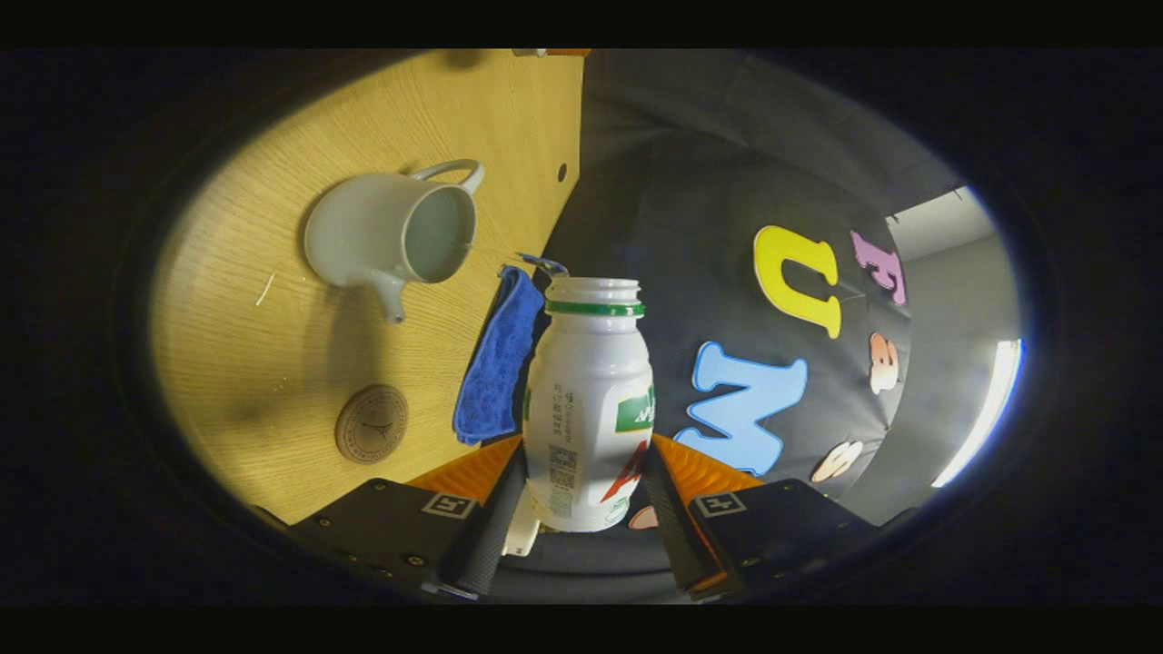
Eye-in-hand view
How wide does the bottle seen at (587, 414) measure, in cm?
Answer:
approx. 5.1 cm
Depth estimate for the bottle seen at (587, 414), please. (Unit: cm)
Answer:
approx. 10.3 cm
